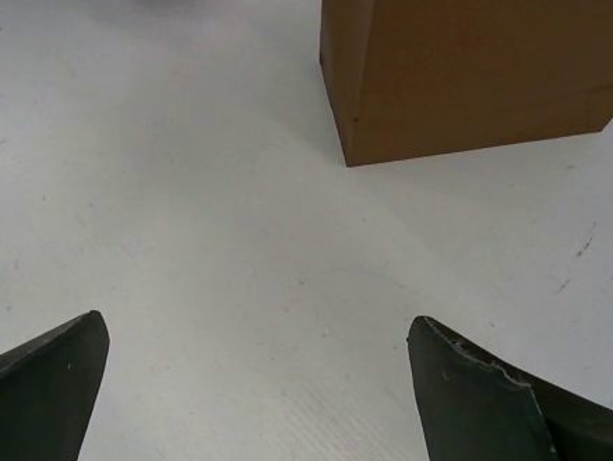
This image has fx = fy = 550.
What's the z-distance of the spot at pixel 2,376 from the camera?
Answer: 3.7 in
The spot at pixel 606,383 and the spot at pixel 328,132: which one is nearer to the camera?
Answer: The spot at pixel 606,383
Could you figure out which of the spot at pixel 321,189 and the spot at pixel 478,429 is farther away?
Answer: The spot at pixel 321,189
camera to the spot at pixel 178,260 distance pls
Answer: 15.3 in
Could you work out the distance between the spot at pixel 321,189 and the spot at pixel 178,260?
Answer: 4.7 in
